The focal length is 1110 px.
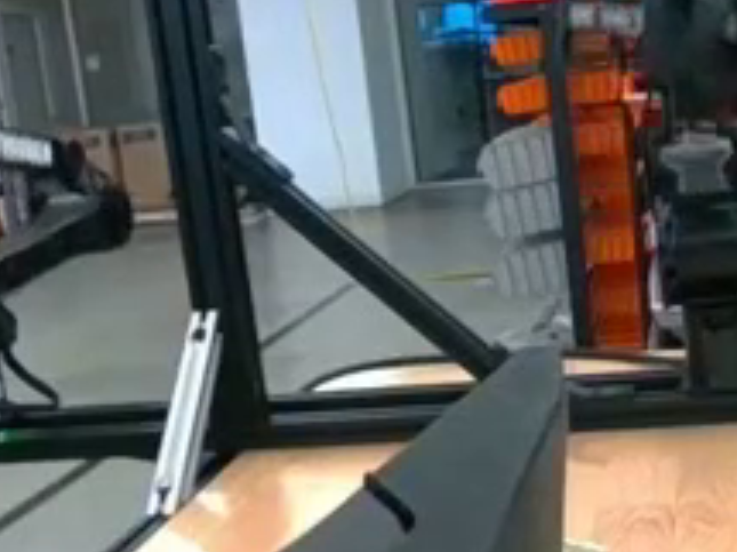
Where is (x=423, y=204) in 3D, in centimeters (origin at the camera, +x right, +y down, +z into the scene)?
(27.0, -33.7, 517.2)

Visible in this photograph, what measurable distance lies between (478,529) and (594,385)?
742 mm

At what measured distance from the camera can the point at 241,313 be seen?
83.4 cm

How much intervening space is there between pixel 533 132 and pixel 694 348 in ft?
6.643

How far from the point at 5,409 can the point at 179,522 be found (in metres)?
0.266

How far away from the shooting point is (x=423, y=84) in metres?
5.336

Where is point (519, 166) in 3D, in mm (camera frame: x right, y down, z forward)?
(386, -277, 2772)

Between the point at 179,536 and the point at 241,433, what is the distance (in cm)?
14.6

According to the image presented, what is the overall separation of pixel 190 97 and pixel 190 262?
0.383 feet

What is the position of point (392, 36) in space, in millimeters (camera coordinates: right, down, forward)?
(129, -1165, 5377)

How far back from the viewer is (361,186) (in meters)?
5.444

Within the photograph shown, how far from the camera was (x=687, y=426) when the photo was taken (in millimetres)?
748

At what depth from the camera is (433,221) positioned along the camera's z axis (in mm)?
4831

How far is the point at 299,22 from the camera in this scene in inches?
214.27

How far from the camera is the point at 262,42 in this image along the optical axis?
216.57 inches

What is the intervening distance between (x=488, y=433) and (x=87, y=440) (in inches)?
33.57

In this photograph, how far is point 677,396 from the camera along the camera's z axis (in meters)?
0.750

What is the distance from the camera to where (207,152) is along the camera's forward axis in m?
0.805
